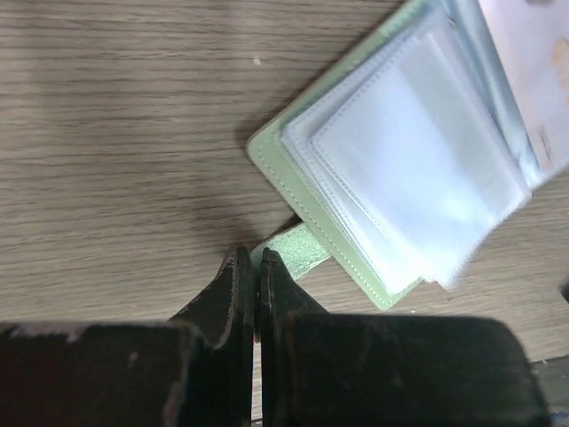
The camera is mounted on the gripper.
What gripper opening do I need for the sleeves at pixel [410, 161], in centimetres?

6.7 centimetres.

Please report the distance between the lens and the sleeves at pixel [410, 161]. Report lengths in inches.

5.5 inches.

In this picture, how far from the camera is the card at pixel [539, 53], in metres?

0.136 metres.

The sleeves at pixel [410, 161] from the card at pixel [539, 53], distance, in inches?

2.3 inches.

